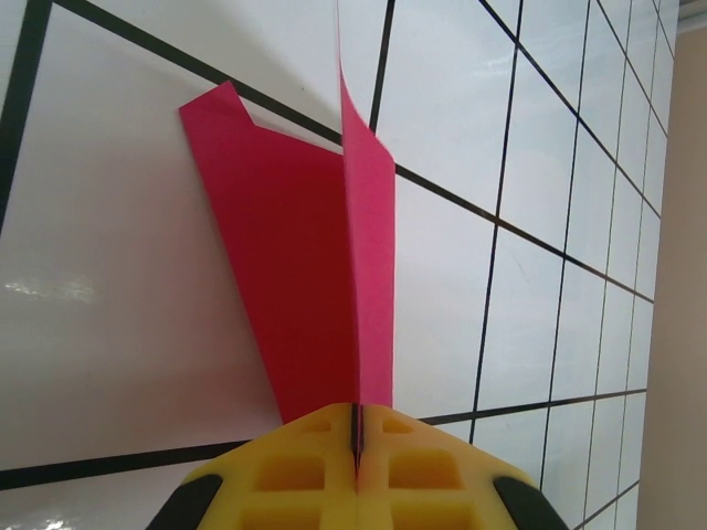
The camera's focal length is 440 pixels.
Query: From this vantage point, how far off is the white tiled table at (99, 331)? Answer in m. No need to be exact.
Result: 0.10 metres.
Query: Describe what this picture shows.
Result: A yellow gripper holds a folded piece of pinkish-red paper in front of a glossy white surface with a grid of dark lines.
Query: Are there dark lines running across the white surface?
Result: Yes, there are.
